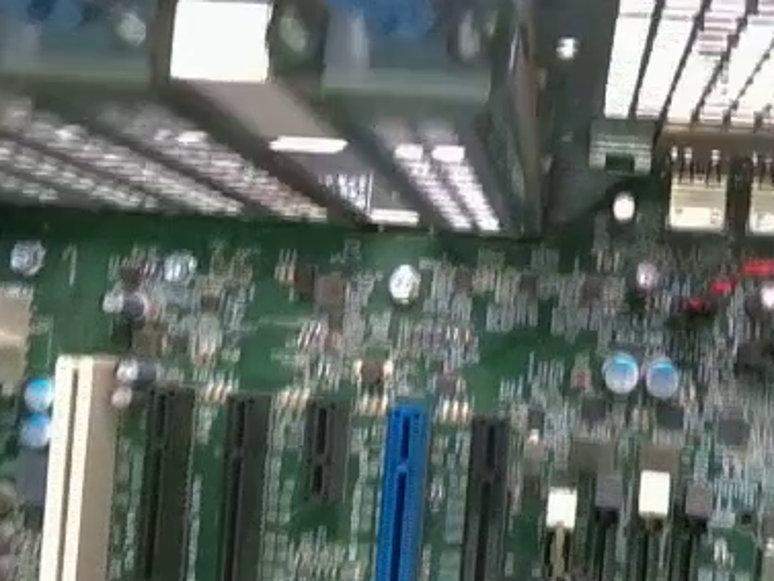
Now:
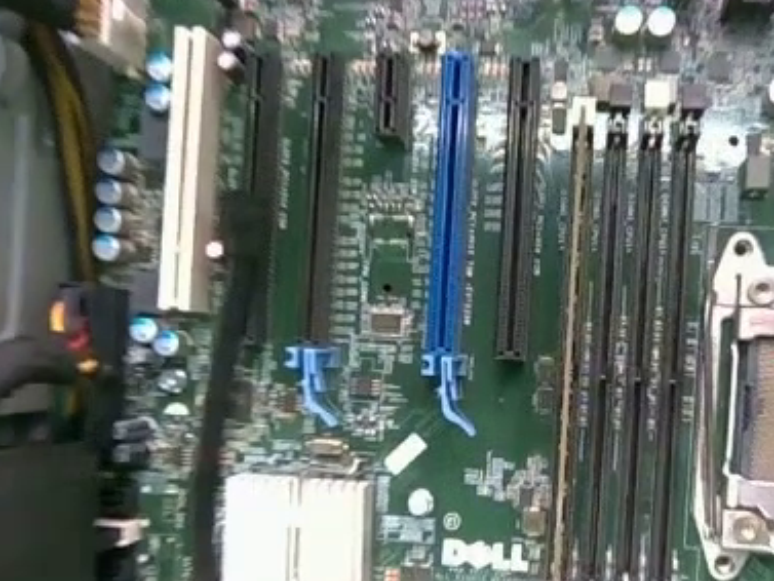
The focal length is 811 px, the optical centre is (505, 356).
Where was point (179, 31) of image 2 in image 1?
[62, 362]
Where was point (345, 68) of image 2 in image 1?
[271, 401]
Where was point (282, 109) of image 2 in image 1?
[193, 447]
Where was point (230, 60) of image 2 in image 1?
[126, 397]
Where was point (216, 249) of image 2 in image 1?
out of view
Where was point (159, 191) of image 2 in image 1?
[37, 541]
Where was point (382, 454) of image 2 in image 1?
out of view
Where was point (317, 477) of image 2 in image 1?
out of view
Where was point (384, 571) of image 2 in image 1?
out of view
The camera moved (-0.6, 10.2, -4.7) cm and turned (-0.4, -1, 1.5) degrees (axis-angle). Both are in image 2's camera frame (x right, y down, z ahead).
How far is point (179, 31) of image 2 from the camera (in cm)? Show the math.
Same point in image 1: (62, 362)
Lens distortion: small
With the camera's turn undone = (62, 362) rotated by (0.4, 1, -1.5) degrees = (80, 368)
Parallax in y = 368 - 31 = 337 px
Pixels from centre = 368 - 356 = 12 px
Depth = (focal length * move down - pixels from centre * move ahead) / parallax = (811 * 10.2 - 12 * (-4.7)) / 337 = (8272.2 - (-56.4)) / 337 = 8328.6 / 337 = 24.7 cm
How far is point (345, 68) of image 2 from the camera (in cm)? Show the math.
Same point in image 1: (271, 401)
Lens distortion: small
With the camera's turn undone = (271, 401) rotated by (0.4, 1, -1.5) degrees = (288, 401)
Parallax in y = 401 - 68 = 333 px
Pixels from centre = 401 - 356 = 45 px
Depth = (focal length * move down - pixels from centre * move ahead) / parallax = (811 * 10.2 - 45 * (-4.7)) / 333 = (8272.2 - (-211.5)) / 333 = 8483.7 / 333 = 25.5 cm
